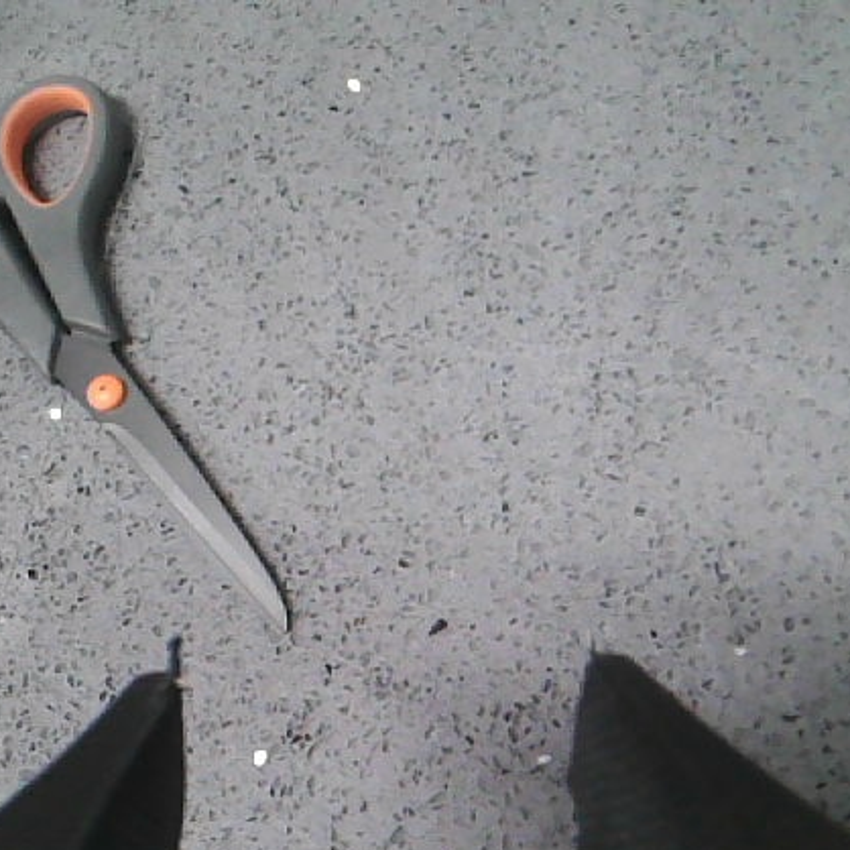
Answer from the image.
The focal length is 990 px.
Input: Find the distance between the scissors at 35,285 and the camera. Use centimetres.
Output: ~27.8cm
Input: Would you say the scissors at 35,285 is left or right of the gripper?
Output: left
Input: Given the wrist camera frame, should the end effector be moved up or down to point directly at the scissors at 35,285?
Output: up
